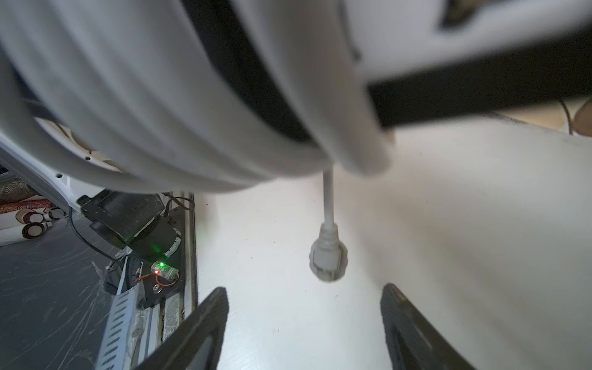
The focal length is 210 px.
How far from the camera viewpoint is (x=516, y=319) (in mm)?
220

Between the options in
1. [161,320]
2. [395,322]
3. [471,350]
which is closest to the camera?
[395,322]

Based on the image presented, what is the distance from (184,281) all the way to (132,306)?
0.085 m

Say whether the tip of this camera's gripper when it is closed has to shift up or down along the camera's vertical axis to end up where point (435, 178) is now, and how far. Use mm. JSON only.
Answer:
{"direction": "up", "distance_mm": 56}

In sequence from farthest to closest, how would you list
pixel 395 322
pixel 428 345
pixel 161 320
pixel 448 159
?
pixel 448 159
pixel 161 320
pixel 395 322
pixel 428 345

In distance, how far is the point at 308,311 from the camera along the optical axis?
0.275 metres

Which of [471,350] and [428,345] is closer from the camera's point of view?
[428,345]

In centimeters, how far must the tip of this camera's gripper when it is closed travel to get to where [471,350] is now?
23.8

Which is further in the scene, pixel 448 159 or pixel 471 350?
pixel 448 159

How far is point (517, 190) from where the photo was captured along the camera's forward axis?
0.324m

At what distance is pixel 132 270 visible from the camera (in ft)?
1.294

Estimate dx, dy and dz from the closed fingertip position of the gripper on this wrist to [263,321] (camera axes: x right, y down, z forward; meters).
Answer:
(-0.050, 0.126, 0.185)

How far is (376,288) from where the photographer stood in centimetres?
27.5

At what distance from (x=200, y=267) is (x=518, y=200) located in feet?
1.714

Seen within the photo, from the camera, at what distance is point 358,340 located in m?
0.241

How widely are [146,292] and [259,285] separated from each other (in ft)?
0.648

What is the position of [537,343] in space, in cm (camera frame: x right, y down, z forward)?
(23.5, 14.9, 20.4)

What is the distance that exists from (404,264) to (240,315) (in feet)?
0.787

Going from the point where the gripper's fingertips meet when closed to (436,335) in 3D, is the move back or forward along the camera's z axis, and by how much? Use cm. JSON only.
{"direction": "back", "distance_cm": 2.7}

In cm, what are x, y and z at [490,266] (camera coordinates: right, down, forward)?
(23.9, 10.0, 26.0)

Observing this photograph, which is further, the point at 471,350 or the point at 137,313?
the point at 137,313

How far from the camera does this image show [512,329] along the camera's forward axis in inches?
8.49

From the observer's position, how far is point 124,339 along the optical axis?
11.89 inches

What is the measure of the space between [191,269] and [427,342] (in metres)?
0.393

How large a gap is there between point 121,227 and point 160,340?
166mm

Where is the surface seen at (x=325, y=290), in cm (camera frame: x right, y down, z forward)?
(3.6, 14.1, 28.8)

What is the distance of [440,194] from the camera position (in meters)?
0.353
